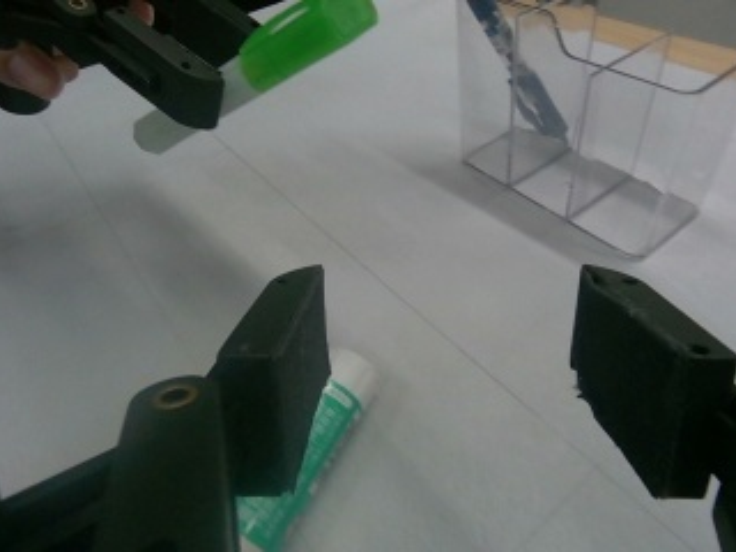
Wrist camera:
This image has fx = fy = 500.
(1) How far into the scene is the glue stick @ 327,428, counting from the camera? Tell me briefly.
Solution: Roughly 17.3 centimetres.
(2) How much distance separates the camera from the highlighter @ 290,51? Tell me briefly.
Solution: Approximately 14.9 centimetres.
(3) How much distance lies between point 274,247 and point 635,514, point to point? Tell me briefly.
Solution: Close to 20.6 centimetres.
